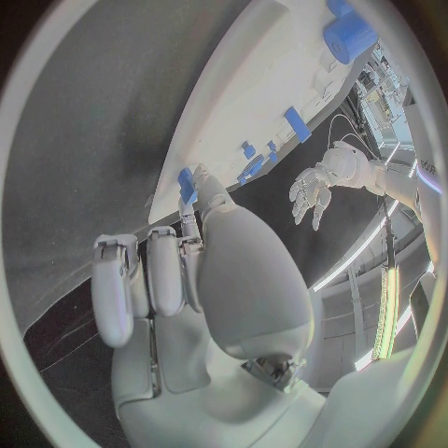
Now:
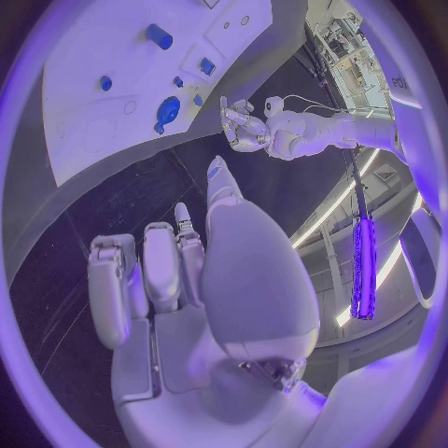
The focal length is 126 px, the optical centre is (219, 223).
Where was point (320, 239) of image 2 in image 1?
[346, 280]
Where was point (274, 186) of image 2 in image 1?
[310, 228]
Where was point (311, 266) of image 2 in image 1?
[334, 309]
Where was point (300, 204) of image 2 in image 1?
[331, 247]
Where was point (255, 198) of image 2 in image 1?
[290, 238]
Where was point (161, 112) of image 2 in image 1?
[248, 168]
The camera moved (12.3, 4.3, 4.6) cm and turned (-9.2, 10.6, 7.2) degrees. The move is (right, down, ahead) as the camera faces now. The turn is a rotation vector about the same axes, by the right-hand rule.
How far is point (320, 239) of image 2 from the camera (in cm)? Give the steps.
Match in image 1: (346, 280)
Lens distortion: too large to triangulate
Depth by eye ≈ 257.6 cm
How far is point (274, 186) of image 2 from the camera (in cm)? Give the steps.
Match in image 1: (310, 228)
Lens distortion: too large to triangulate
Depth by eye ≈ 105.1 cm
